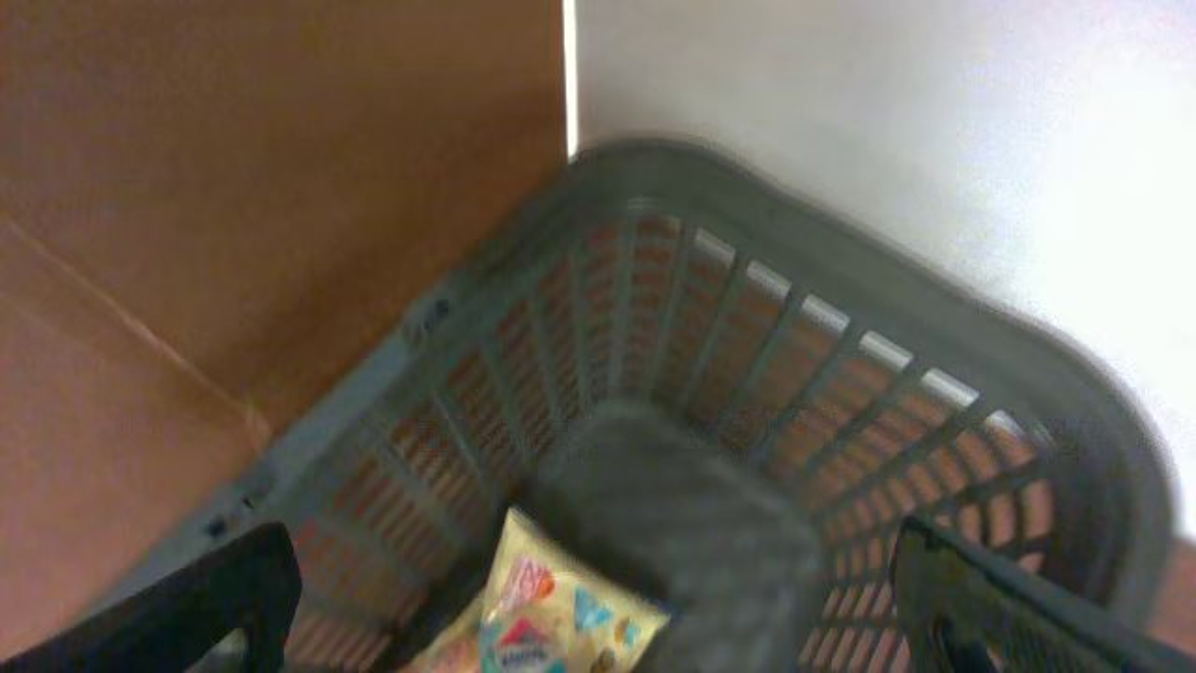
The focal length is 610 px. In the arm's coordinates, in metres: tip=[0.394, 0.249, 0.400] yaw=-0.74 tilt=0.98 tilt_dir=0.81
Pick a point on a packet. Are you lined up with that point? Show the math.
Packet: at (567, 623)
Going straight down, the gripper lands at: (577, 652)
Gap right in the image ≈ -0.007 m
Gap up in the image ≈ 0.017 m
Image right, in the arm's axes = (cos(yaw), sin(yaw)) = (cos(-0.74), sin(-0.74)) = (0.738, -0.674)
Image up, in the arm's axes = (-sin(yaw), cos(yaw)) = (0.674, 0.738)
Move = gap right × image right + gap up × image up = -0.007 × (0.738, -0.674) + 0.017 × (0.674, 0.738) = (0.006, 0.017) m
New position = tip + move = (0.394, 0.249) + (0.006, 0.017) = (0.400, 0.266) m
Length of the move = √(0.006² + 0.017²) = 0.018 m
Lined up (within 0.02 m)? 0.018 < 0.02, so yes
